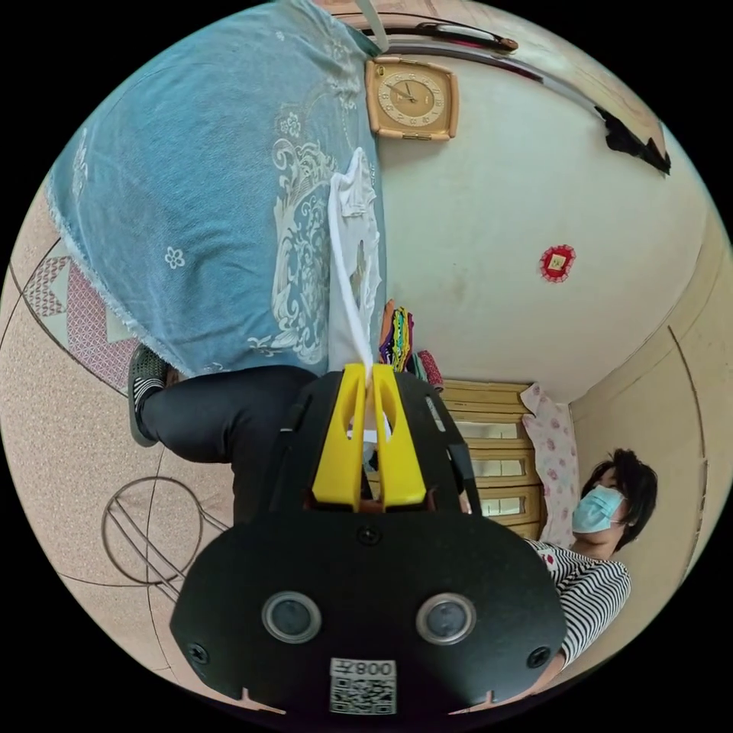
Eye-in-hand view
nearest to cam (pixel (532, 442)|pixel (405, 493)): Pixel (405, 493).
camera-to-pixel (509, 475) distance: 2.17 meters.
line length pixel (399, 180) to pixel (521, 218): 0.86 meters.
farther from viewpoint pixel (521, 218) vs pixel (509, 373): Pixel (509, 373).
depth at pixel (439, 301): 1.82 meters.
